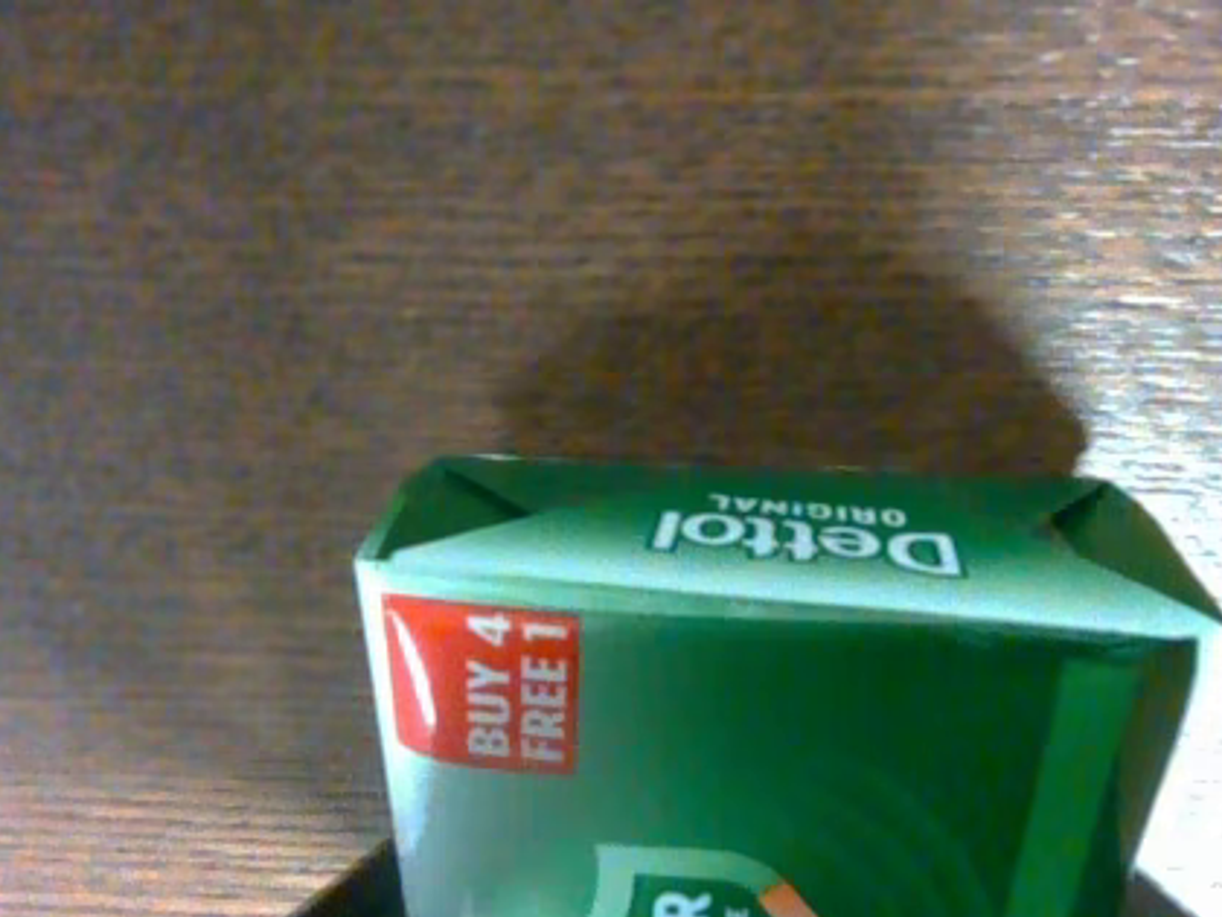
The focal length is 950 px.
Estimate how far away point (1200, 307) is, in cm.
7.4
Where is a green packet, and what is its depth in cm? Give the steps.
Location: (778, 700)
Opposite edges: (385, 752), (1168, 752)
Apparent span = 1168 − 385 = 783 px
True span ≈ 5.1 cm
Distance = focal length × true span ÷ apparent span = 950 × 5.1 ÷ 783 = 6.2 cm
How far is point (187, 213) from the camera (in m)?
0.073
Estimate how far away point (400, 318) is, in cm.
7.6
